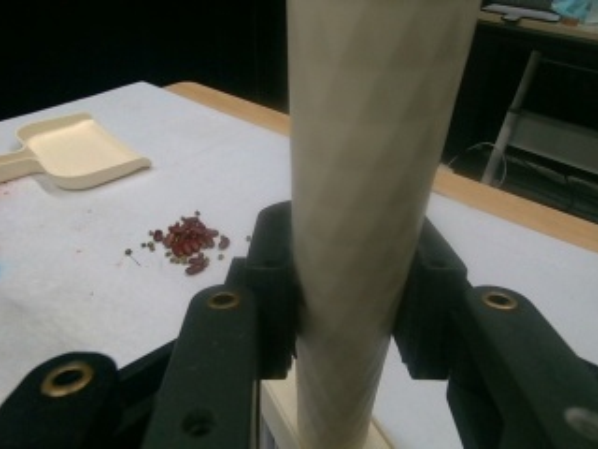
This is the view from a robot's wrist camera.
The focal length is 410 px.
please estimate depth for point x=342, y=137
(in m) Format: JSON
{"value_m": 0.058}
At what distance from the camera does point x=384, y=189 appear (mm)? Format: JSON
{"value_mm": 62}
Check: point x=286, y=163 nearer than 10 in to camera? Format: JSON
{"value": false}
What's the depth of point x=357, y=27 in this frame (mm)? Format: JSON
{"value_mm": 49}
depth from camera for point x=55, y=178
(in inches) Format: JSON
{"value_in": 17.5}
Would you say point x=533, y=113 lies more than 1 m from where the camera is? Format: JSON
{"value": true}
